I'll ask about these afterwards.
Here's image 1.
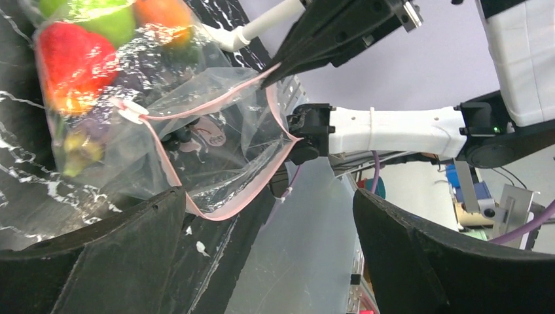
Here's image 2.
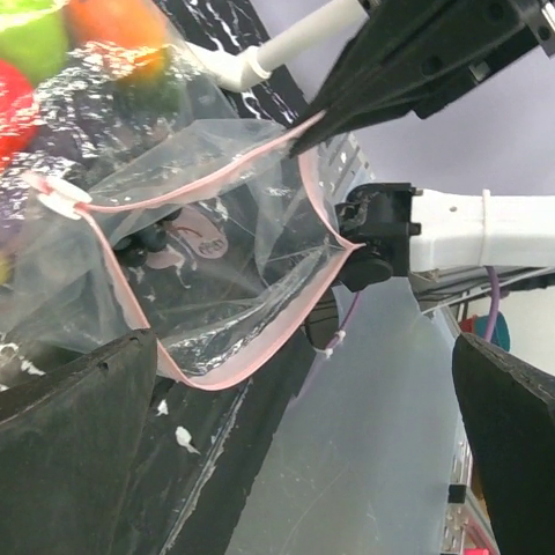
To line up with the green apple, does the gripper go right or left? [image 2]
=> left
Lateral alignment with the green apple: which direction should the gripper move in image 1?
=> left
